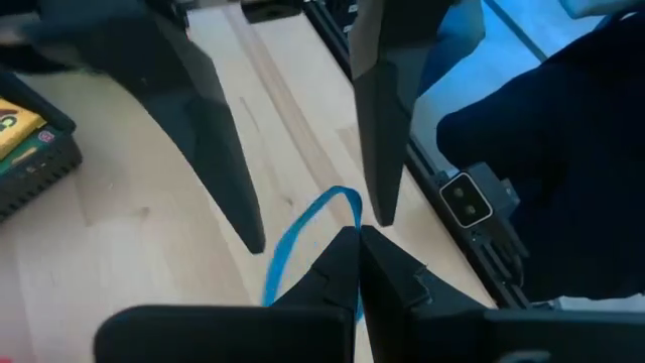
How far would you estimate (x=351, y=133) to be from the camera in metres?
0.341

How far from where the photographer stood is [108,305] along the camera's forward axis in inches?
9.35

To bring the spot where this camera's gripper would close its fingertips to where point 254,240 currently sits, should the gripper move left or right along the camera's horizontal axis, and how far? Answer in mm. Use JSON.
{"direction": "left", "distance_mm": 33}

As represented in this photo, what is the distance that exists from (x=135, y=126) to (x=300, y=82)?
0.171 m

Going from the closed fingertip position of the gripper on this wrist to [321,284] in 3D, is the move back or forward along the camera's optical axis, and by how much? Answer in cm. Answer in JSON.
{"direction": "back", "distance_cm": 4.4}

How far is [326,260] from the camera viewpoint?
0.078 m

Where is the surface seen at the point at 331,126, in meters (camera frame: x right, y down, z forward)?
(0.006, -0.061, 0.340)

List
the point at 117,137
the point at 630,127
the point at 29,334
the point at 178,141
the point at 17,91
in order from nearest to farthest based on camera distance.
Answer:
the point at 178,141, the point at 29,334, the point at 17,91, the point at 117,137, the point at 630,127

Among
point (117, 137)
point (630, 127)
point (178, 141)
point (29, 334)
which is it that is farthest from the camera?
point (630, 127)

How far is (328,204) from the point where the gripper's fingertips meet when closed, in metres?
0.193

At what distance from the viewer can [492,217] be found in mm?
270

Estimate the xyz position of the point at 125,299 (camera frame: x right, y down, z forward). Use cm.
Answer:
(-14.9, 8.6, 24.1)

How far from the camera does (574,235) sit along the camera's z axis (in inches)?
26.12

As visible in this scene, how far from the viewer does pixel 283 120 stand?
333mm

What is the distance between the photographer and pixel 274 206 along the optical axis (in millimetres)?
292

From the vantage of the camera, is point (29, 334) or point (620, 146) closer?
point (29, 334)

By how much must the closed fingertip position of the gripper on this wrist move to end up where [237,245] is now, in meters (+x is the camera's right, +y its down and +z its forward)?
(-0.084, 0.032, 0.162)

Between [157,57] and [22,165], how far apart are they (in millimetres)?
226

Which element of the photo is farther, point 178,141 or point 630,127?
point 630,127

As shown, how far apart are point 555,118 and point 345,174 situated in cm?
62.4

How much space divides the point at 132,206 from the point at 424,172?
26.9cm

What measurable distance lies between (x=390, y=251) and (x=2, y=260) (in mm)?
301

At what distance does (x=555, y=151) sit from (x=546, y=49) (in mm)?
1493

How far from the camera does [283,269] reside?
0.269 meters

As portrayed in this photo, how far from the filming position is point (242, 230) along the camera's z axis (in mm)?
104

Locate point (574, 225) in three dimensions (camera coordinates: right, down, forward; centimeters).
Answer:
(51.4, 8.4, 66.6)

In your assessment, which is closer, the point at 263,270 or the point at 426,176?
the point at 263,270
